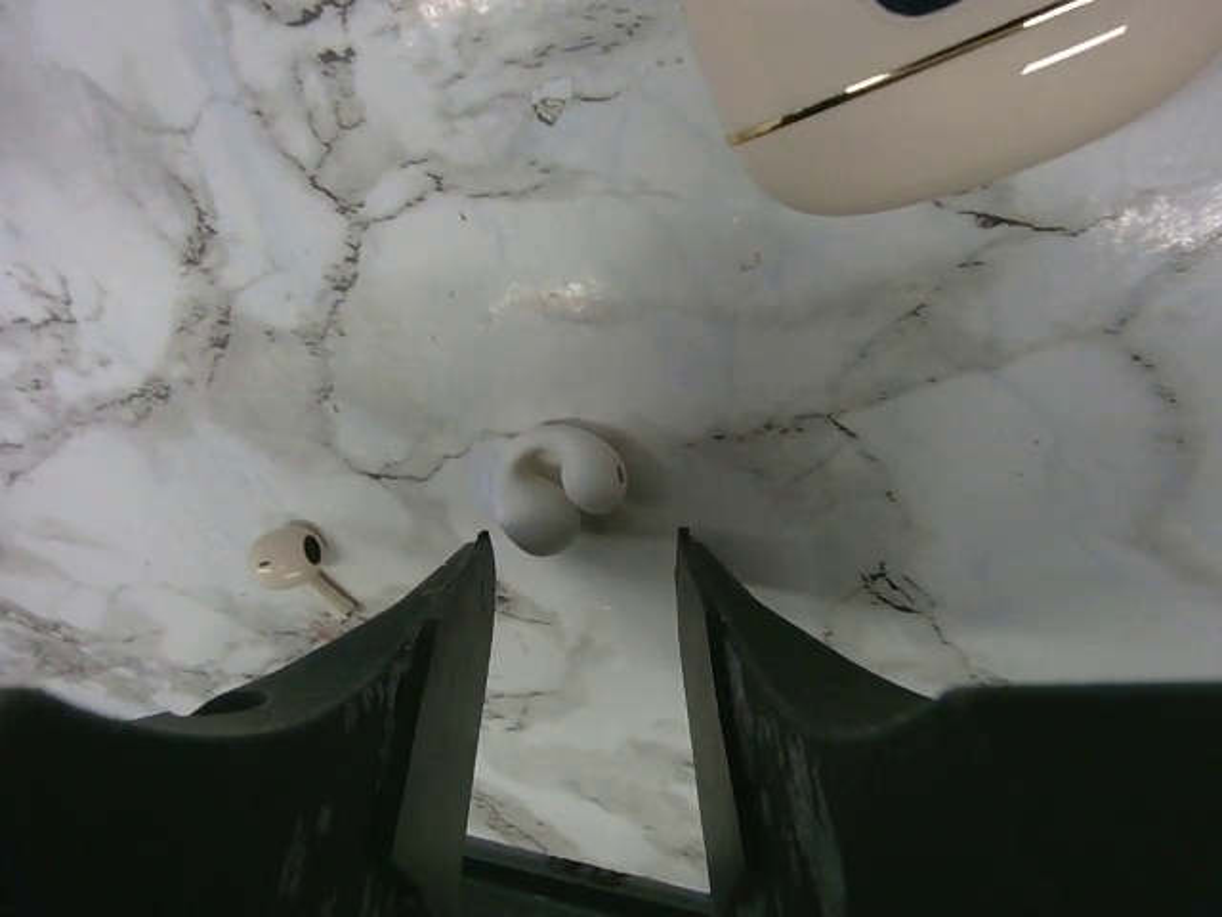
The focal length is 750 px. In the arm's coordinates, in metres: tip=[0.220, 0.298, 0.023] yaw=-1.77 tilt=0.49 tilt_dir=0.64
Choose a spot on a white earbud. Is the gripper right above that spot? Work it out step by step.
White earbud: pixel (537, 511)
Where the gripper would land: (603, 535)
Error right in the picture ≈ -0.010 m
Error up in the picture ≈ 0.009 m
Picture right, in the arm's axes = (cos(yaw), sin(yaw)) = (cos(-1.77), sin(-1.77)) = (-0.198, -0.980)
Picture up, in the arm's axes = (-sin(yaw), cos(yaw)) = (0.980, -0.198)
Move = error right · picture right + error up · picture up = -0.010 · (-0.198, -0.980) + 0.009 · (0.980, -0.198) = (0.011, 0.008) m
Goal = tip + move = (0.220, 0.298) + (0.011, 0.008) = (0.231, 0.306) m
Distance to move = √(0.011² + 0.008²) = 0.014 m
Lined up (within 0.02 m)? 0.014 < 0.02, so yes
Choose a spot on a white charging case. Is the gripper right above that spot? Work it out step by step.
White charging case: pixel (860, 106)
Where the gripper would land: (603, 535)
Error right in the picture ≈ 0.042 m
Error up in the picture ≈ 0.085 m
Picture right, in the arm's axes = (cos(yaw), sin(yaw)) = (cos(-1.77), sin(-1.77)) = (-0.198, -0.980)
Picture up, in the arm's axes = (-sin(yaw), cos(yaw)) = (0.980, -0.198)
Move = error right · picture right + error up · picture up = 0.042 · (-0.198, -0.980) + 0.085 · (0.980, -0.198) = (0.075, -0.058) m
Goal = tip + move = (0.220, 0.298) + (0.075, -0.058) = (0.295, 0.240) m
Distance to move = √(0.075² + (-0.058)²) = 0.095 m
Lined up (within 0.02 m)? 0.095 ≥ 0.02, so no
